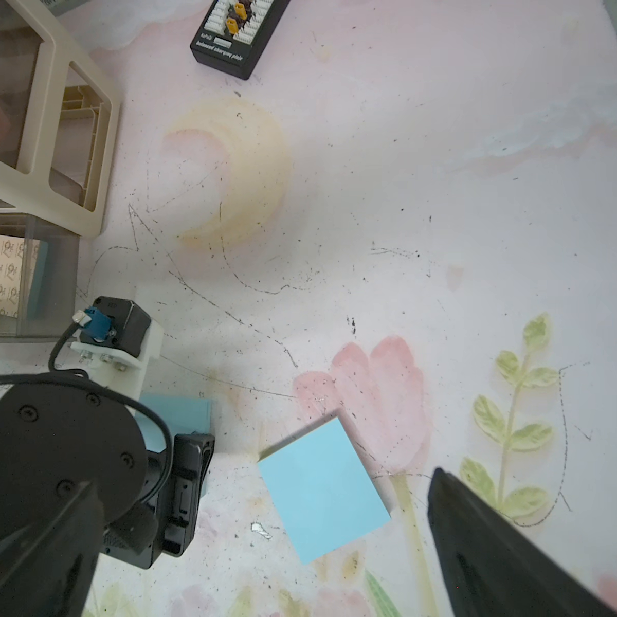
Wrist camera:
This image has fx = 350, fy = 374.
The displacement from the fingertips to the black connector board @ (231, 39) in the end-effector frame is 3.4 centimetres left, 15.2 centimetres up and 35.0 centimetres forward.
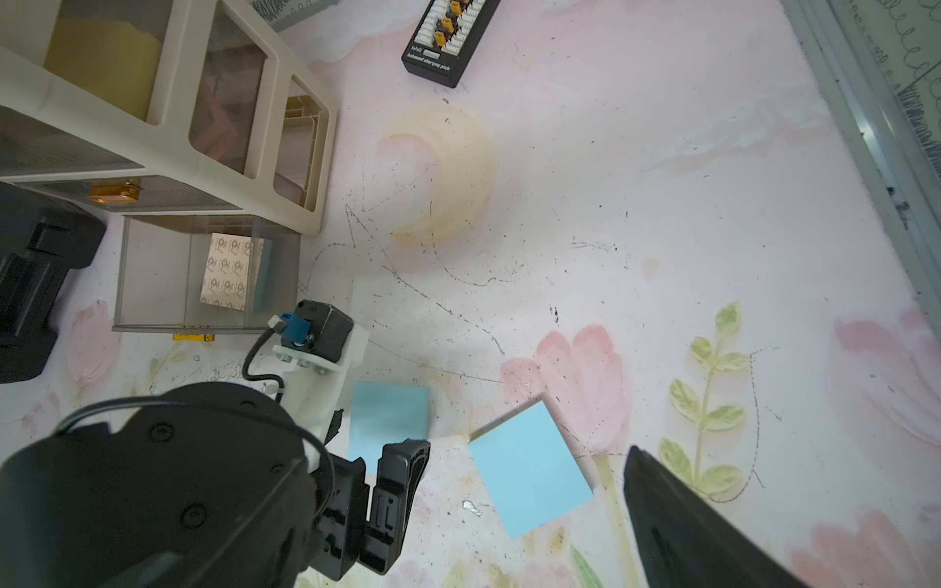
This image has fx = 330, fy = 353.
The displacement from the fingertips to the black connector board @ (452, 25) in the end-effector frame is 1.8 centimetres left, 16.5 centimetres up and 37.1 centimetres forward.
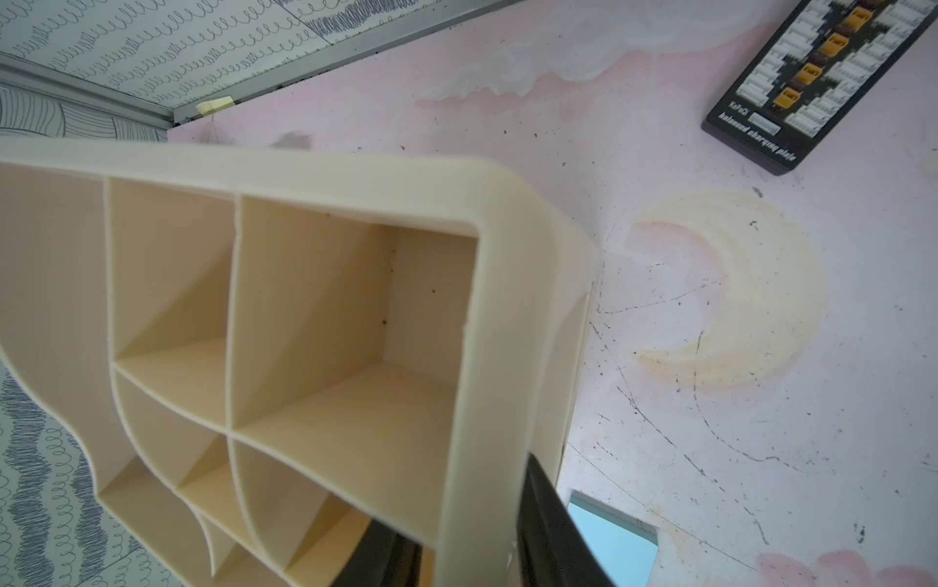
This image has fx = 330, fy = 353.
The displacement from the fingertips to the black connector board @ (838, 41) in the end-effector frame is 24.4 centimetres right, 12.6 centimetres up and 19.9 centimetres forward.
